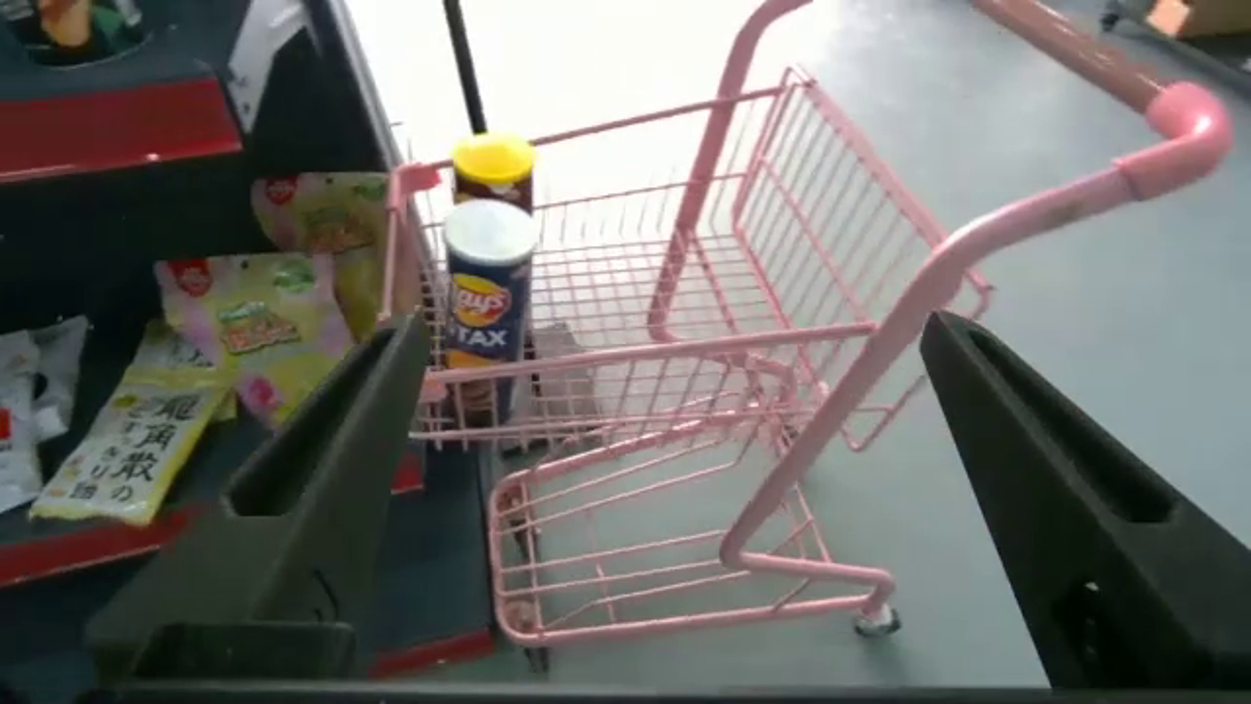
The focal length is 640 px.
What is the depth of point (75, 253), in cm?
73.2
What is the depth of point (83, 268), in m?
0.747
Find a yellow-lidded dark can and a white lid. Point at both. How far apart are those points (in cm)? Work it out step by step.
Yellow-lidded dark can: pixel (493, 157), depth ≈ 51.3 cm
White lid: pixel (489, 225), depth ≈ 45.1 cm
Offset across the image ≈ 6.8 cm
Depth offset = 51.3 - 45.1 = 6.2 cm
Total distance = √(offset across the image² + depth offset²) = √(6.8² + 6.2²) = 9.2 cm
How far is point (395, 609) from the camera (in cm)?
94.8
